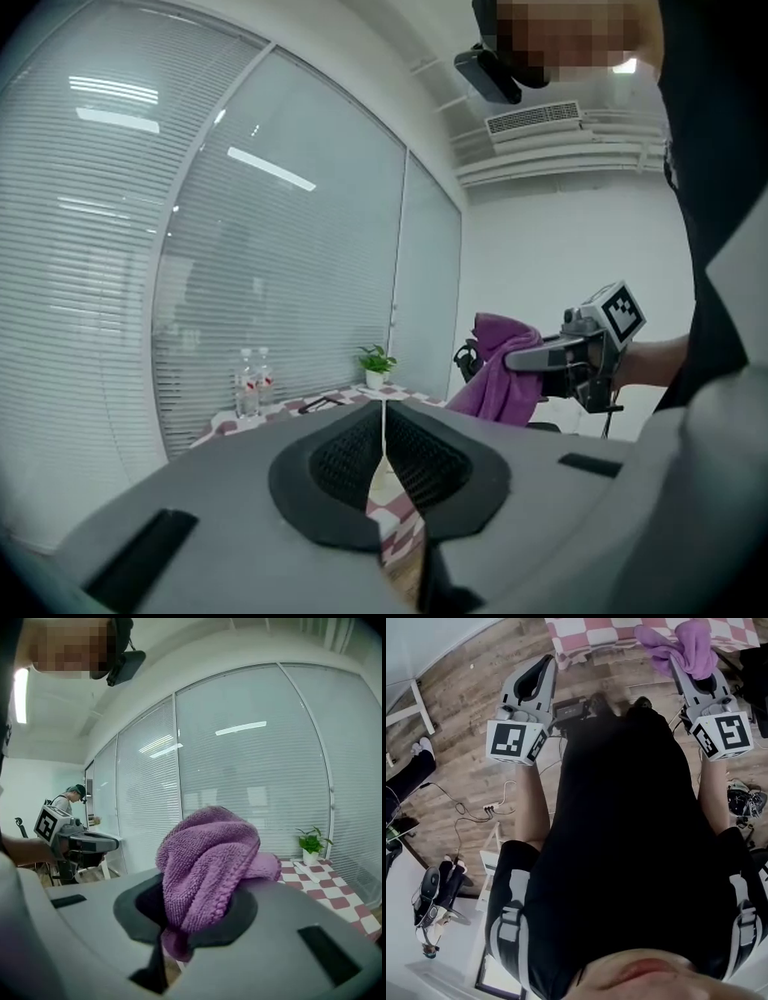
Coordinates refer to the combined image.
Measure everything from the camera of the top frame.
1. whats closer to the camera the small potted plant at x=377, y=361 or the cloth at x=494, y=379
The cloth
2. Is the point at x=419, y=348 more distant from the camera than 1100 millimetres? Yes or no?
Yes
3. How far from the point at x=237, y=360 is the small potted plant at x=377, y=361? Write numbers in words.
Six hundred twenty-four millimetres
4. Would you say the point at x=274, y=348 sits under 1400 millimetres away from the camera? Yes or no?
Yes
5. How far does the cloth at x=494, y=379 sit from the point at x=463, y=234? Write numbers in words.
Two thousand two hundred forty-five millimetres
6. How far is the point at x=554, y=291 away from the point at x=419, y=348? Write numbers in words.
One thousand four hundred nine millimetres
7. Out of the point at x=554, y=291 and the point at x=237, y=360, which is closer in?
The point at x=237, y=360
